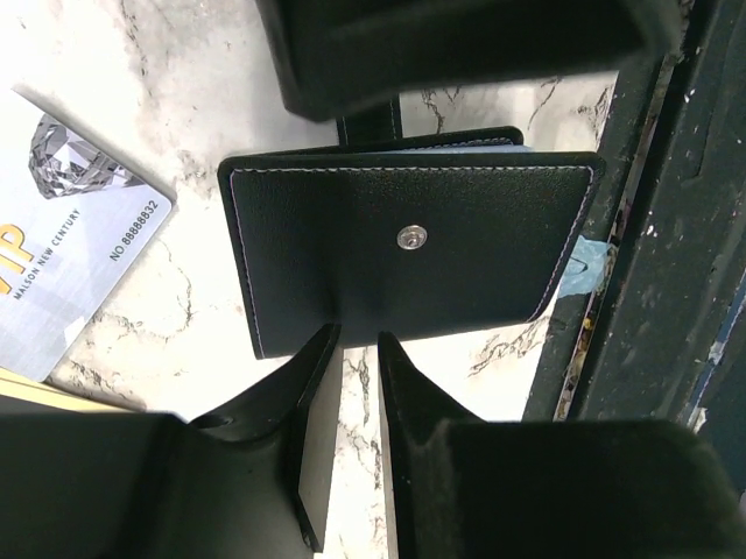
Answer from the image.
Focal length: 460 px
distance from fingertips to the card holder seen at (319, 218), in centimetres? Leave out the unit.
4.5
